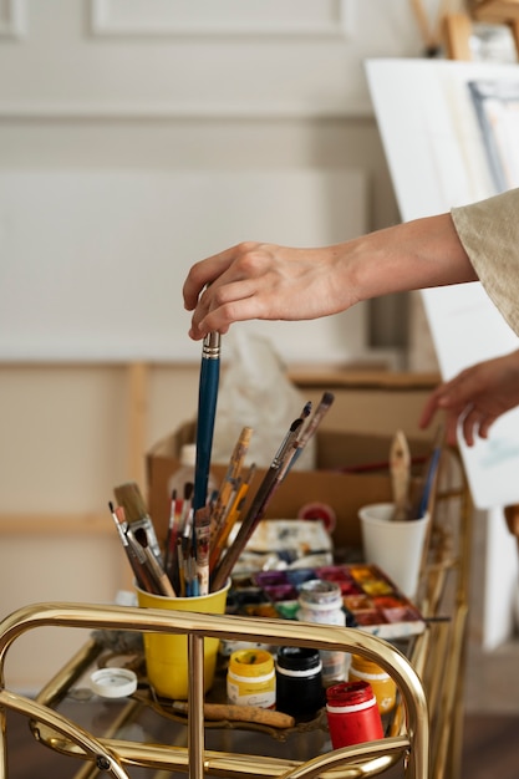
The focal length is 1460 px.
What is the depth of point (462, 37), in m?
1.919
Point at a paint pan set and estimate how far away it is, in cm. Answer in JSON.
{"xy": [355, 591], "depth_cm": 136.7}
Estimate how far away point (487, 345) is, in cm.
172.7
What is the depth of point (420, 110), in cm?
185.5
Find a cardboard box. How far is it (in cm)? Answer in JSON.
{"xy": [301, 482], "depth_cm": 155.8}
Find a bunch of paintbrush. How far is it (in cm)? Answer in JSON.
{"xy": [270, 484], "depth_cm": 122.9}
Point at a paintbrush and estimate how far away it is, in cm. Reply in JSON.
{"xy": [205, 416], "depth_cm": 117.8}
